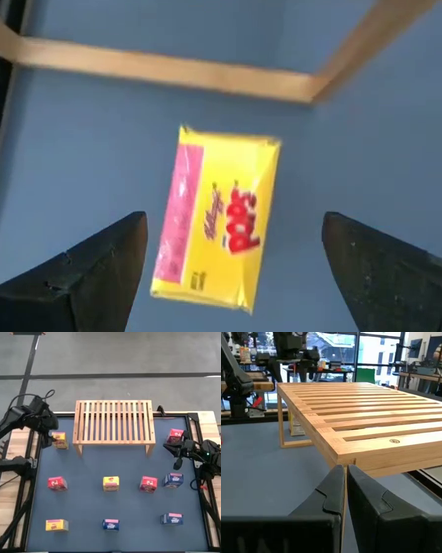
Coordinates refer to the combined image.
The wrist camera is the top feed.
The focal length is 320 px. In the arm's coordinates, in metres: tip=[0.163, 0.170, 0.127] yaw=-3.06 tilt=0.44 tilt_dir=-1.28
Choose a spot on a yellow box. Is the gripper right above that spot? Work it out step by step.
Yellow box: at (219, 221)
Where the gripper would land: (236, 222)
Offset right in the picture ≈ -0.007 m
Offset up in the picture ≈ 0.001 m
Picture right, in the arm's axes = (cos(yaw), sin(yaw)) = (cos(-3.06), sin(-3.06)) = (-0.997, -0.082)
Picture up, in the arm's axes = (-sin(yaw), cos(yaw)) = (0.082, -0.997)
Move = offset right × picture right + offset up × picture up = -0.007 × (-0.997, -0.082) + 0.001 × (0.082, -0.997) = (0.007, 0.000) m
Goal = tip + move = (0.163, 0.170) + (0.007, 0.000) = (0.170, 0.170) m
Length of the move = √(0.007² + 0.000²) = 0.007 m
Lined up (within 0.02 m)? 0.007 < 0.02, so yes
